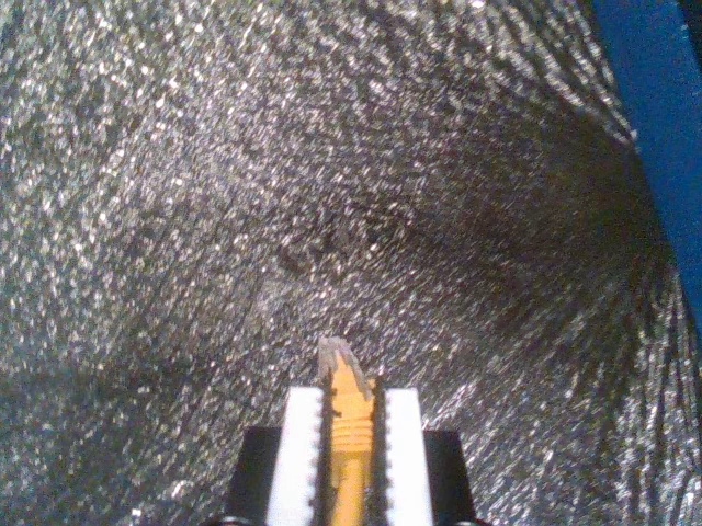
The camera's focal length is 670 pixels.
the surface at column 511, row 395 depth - 30.7 cm
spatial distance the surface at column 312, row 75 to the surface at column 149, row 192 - 8.9 cm
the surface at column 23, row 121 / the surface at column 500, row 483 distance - 25.8 cm
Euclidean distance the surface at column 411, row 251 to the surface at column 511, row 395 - 8.0 cm
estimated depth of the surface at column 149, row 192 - 28.7 cm
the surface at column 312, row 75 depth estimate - 30.3 cm
